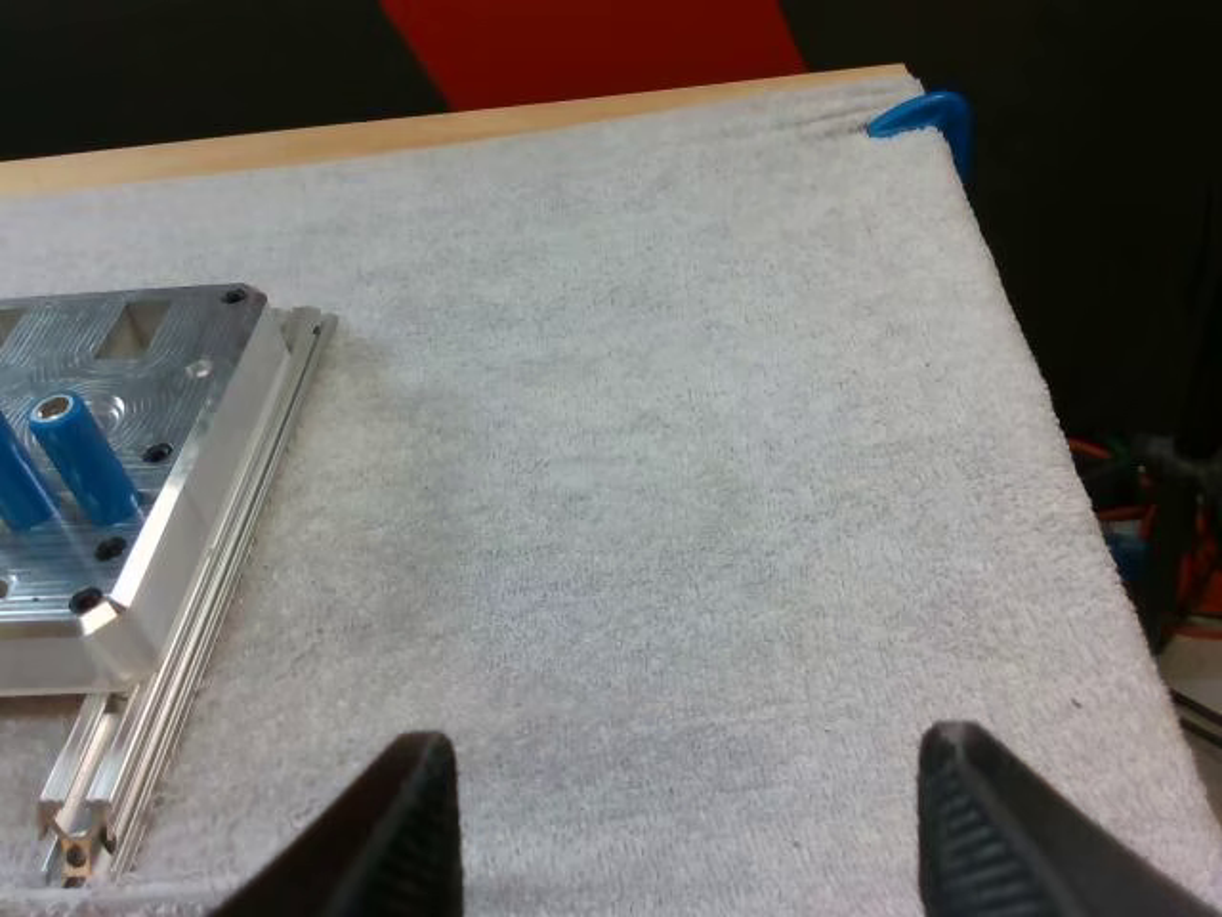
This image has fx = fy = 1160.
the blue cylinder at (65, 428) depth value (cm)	38.4
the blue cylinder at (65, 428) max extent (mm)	48
